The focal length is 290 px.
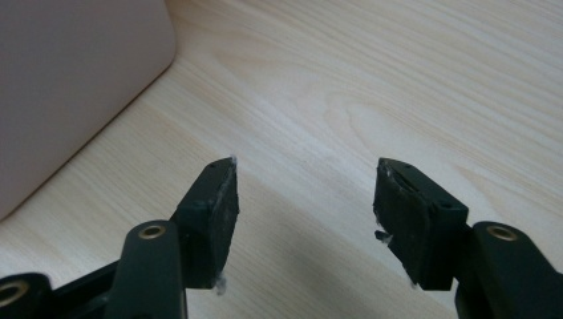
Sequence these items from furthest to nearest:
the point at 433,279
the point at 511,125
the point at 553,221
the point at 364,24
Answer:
the point at 364,24, the point at 511,125, the point at 553,221, the point at 433,279

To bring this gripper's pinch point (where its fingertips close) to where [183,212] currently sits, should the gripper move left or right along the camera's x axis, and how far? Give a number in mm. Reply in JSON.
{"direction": "left", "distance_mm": 32}

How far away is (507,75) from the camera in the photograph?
186 millimetres

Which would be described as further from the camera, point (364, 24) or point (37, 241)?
point (364, 24)

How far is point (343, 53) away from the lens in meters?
0.186

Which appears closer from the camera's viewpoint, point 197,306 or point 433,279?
point 433,279

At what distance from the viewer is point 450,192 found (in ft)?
0.497

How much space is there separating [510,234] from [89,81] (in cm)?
16.3

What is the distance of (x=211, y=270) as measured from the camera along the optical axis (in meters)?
0.070

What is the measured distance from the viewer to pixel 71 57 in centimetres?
11.8

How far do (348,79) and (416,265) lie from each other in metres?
0.130

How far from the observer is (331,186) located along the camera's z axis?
0.149 m

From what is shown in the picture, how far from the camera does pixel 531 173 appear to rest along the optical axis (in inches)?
6.24

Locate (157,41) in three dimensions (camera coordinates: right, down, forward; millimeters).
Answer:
(-66, -62, 153)

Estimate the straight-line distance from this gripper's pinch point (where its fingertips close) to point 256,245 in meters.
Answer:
0.046

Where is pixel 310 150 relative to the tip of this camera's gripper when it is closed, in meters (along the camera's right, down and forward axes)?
(0.007, -0.011, 0.045)

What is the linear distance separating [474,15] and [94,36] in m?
0.242

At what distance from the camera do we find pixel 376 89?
0.176 m

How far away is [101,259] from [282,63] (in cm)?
14.3

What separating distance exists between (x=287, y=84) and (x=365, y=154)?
0.062 m

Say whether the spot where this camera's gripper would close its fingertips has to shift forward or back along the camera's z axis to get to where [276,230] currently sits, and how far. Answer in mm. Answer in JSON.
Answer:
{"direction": "forward", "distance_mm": 27}

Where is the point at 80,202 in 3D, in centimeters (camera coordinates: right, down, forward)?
(-9.8, 2.1, 14.0)

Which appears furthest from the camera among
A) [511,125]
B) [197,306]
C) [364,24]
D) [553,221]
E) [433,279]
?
[364,24]

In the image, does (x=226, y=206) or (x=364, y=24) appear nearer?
(x=226, y=206)

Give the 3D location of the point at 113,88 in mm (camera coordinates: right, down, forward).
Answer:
(-84, -36, 144)

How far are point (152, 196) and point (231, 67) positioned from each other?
0.293 feet

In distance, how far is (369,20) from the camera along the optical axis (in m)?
0.200
